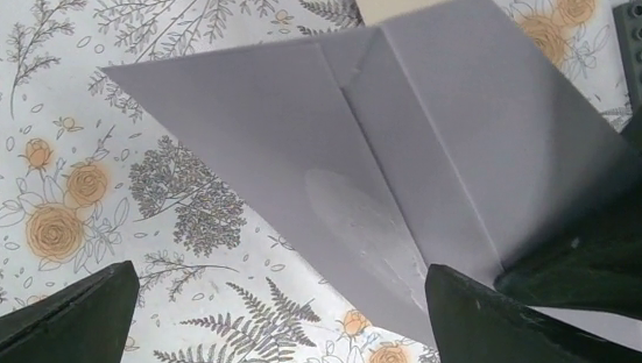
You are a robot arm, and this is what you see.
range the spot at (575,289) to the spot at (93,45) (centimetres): 32.4
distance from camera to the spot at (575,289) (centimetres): 14.0
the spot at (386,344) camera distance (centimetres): 36.2
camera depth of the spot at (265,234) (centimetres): 35.2
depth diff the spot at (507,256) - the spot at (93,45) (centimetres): -18.6
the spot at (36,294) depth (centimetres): 33.2
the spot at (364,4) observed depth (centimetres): 35.0
